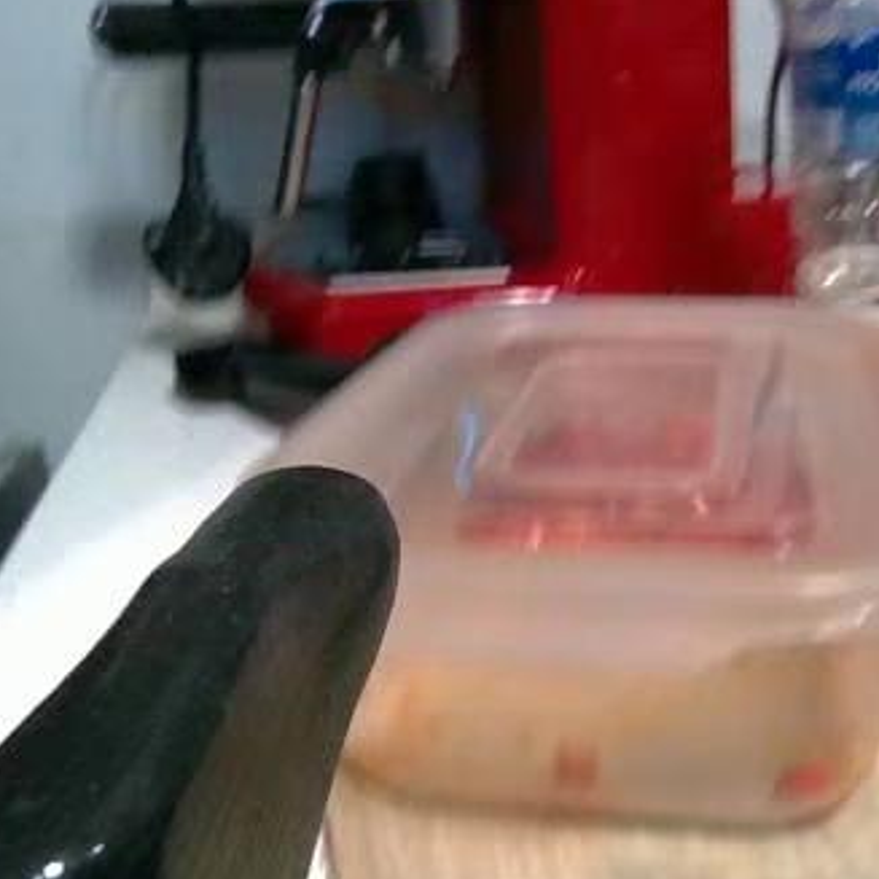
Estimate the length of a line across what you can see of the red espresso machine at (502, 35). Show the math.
Physical span ≈ 18.1 cm
Endpoints: (296, 59), (729, 9)
Span in pixels = √((729 − 296)² + (59 − 9)²) = 436 px
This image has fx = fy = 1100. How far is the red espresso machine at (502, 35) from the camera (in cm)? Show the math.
Distance = focal length × physical span / span in pixels = 1100 × 18.1 / 436 = 45.7 cm
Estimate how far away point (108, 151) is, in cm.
60.0
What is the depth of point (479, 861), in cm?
19.0
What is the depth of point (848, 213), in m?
0.344
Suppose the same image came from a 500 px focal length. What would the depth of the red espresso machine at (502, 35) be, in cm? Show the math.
Distance = focal length × physical span / span in pixels = 500 × 18.1 / 436 = 20.8 cm
